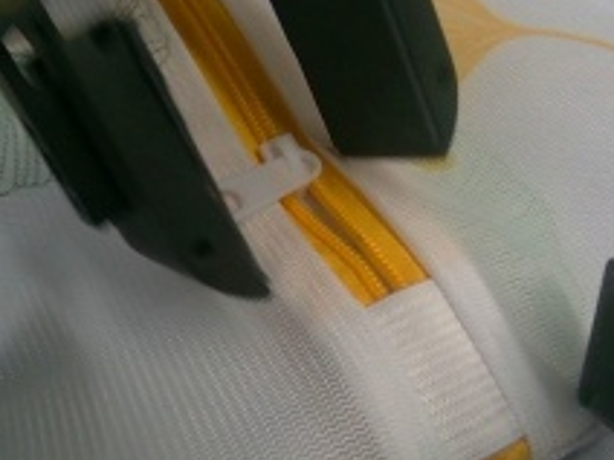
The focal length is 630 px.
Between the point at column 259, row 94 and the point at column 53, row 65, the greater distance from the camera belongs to the point at column 259, row 94.
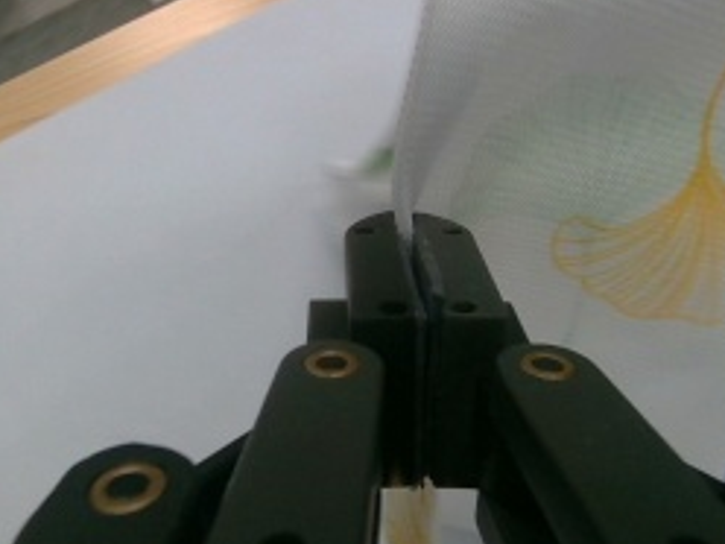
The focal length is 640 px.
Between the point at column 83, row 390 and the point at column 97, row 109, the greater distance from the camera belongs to the point at column 97, row 109.
